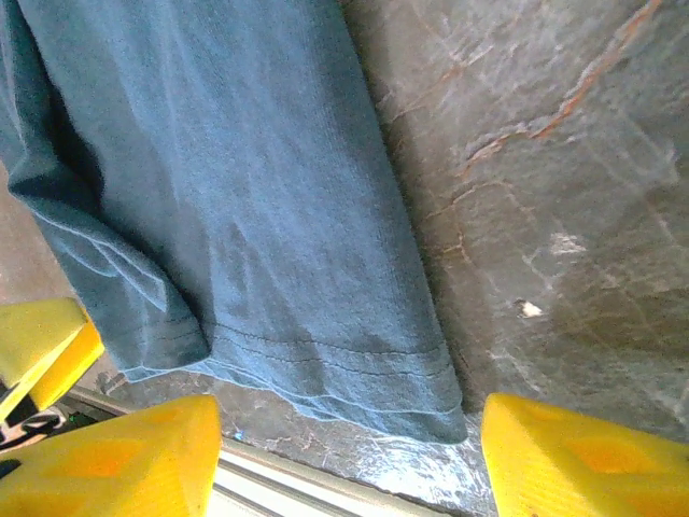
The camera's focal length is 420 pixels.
Q: fingertip offset to the navy cloth at (195, 158) in gripper frame?
46 millimeters to the left, 44 millimeters up, 55 millimeters forward
